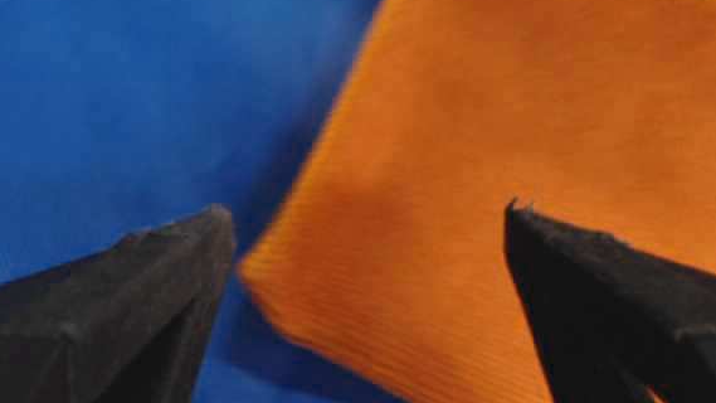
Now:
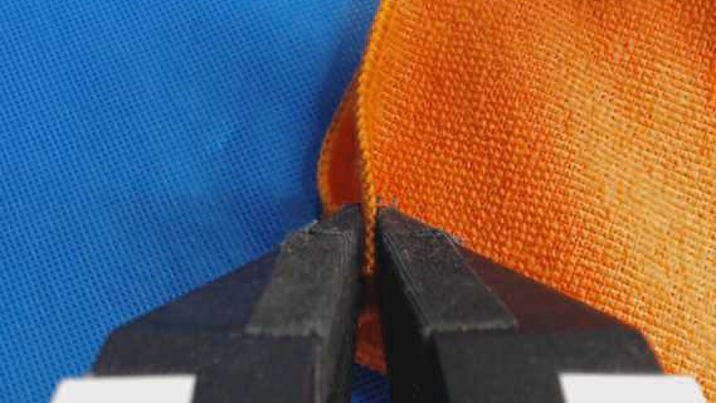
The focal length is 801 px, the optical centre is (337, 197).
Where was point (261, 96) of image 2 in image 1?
[245, 140]
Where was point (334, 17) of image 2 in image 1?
[309, 80]
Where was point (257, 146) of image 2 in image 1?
[240, 181]
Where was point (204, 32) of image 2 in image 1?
[201, 85]
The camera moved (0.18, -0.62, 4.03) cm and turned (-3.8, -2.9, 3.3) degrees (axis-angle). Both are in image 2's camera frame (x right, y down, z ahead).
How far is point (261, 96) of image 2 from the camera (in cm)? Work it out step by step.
Same point in image 1: (245, 140)
Lens distortion: small
With the camera's turn undone = (245, 140) rotated by (3.8, 2.9, -3.3) degrees = (281, 91)
Parallax in x = 281 - 261 = 20 px
Pixels from centre = 281 - 337 = -56 px
Depth = (focal length × move right - pixels from centre × move ahead) / parallax = (801 × 0.18 - (-56) × 4.03) / 20 = (144.18 - (-225.68)) / 20 = 369.86 / 20 = 18.5 cm
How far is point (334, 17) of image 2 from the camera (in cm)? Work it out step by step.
Same point in image 1: (309, 80)
Lens distortion: small
With the camera's turn undone = (309, 80) rotated by (3.8, 2.9, -3.3) degrees = (341, 26)
Parallax in y = 26 - 17 = 9 px, too small to triangulate
Estimated depth ≈ 19.2 cm
